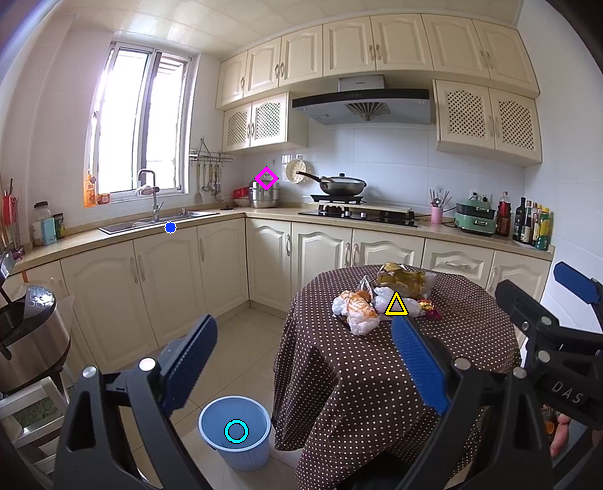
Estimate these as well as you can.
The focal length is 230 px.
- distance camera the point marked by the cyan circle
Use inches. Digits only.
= 27.4
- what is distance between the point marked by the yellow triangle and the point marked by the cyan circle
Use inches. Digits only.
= 32.1
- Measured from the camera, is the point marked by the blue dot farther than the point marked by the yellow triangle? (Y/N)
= Y.
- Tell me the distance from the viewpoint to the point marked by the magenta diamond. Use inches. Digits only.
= 79.0
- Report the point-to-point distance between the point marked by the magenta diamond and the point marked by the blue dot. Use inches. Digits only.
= 43.0
